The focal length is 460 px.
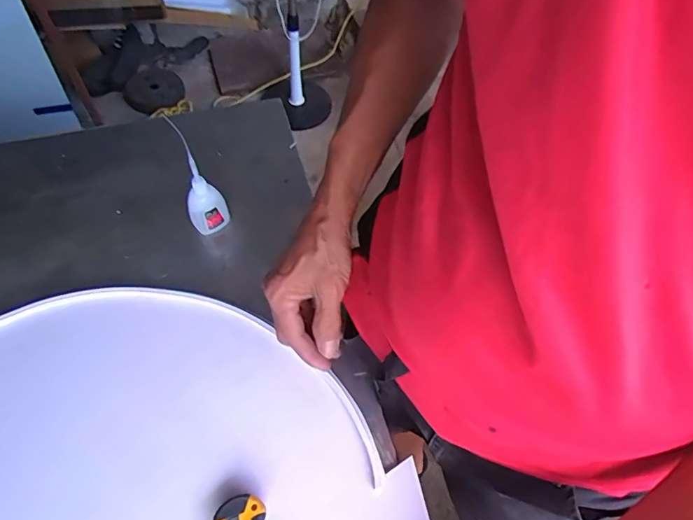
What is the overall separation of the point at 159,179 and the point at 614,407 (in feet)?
1.824

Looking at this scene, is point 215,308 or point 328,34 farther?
point 328,34

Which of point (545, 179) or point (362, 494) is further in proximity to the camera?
point (362, 494)

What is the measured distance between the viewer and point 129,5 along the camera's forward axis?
57.47 inches

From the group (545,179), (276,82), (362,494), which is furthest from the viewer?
(276,82)

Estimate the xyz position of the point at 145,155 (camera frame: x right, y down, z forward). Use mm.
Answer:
(-269, -139, 617)

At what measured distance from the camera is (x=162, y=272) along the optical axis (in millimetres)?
538

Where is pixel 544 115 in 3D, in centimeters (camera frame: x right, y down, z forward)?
(7.9, -5.8, 18.4)

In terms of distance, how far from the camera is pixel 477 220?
0.858ft

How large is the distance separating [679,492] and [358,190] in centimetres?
31.1

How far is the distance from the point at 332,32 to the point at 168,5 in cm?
71.2

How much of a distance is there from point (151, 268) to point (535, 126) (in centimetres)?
47.2

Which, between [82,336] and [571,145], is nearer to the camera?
[571,145]

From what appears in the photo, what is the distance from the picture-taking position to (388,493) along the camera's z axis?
0.434 metres

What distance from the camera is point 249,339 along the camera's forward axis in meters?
0.488

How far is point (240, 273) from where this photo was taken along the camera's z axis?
54.5 centimetres

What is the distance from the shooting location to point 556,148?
18.5cm

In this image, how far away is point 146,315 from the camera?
499mm

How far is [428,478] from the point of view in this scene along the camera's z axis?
1074mm

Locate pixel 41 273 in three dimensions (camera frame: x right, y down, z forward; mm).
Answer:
(-357, 17, 541)

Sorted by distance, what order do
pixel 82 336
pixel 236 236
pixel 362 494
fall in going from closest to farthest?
pixel 362 494
pixel 82 336
pixel 236 236

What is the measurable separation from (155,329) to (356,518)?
27.8cm

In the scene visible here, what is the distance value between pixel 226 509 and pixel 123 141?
49.3 centimetres
